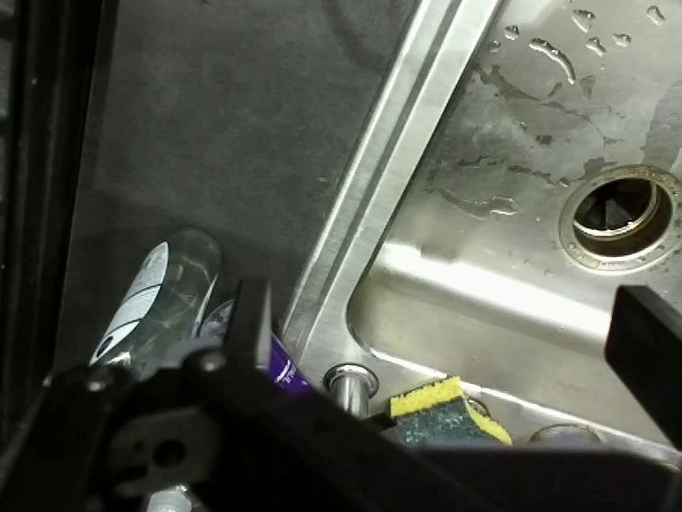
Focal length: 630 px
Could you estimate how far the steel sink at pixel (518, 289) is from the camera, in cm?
59.1
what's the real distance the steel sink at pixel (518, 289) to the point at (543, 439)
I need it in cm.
13.3
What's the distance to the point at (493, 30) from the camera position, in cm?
44.2
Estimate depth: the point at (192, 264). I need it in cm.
45.0
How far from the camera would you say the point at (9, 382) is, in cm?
48.5
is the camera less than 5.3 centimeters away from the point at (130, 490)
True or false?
false
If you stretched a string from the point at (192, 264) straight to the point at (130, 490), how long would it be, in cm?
35.0
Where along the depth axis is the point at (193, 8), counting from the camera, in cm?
38.6
